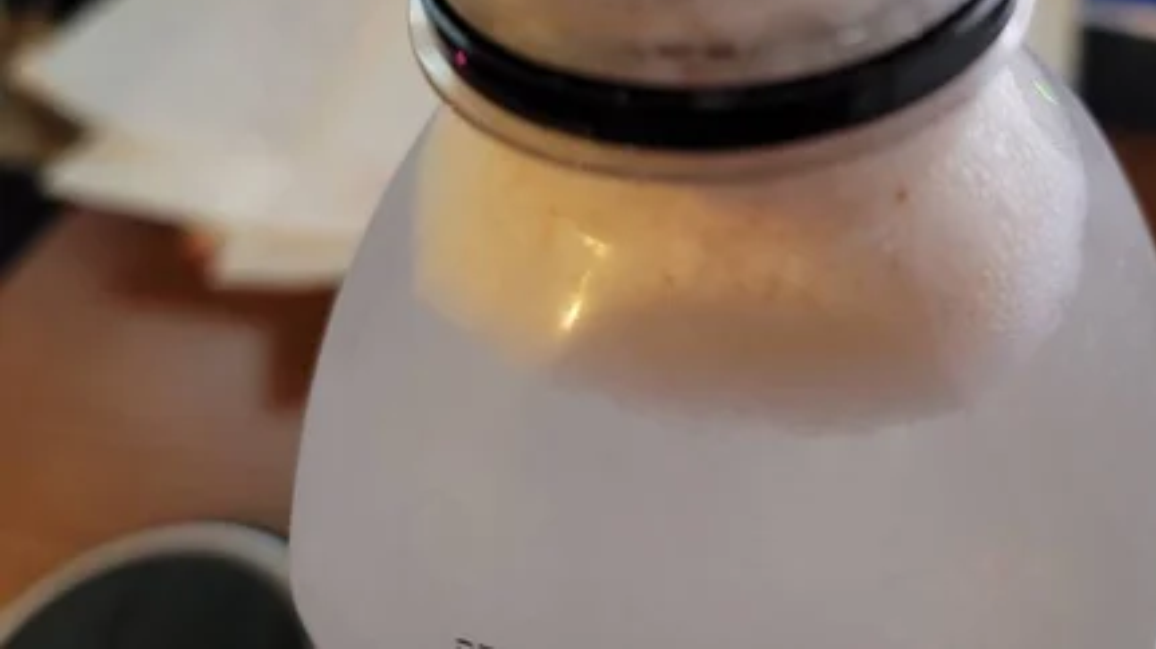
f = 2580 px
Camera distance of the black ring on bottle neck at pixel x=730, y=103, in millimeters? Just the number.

163

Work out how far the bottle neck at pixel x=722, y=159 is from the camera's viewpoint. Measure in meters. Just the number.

0.17

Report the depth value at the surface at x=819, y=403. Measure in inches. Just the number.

7

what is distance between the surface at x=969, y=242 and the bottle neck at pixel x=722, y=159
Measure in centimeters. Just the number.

2

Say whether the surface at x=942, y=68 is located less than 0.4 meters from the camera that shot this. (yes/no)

Yes

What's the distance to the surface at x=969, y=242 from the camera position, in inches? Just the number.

7

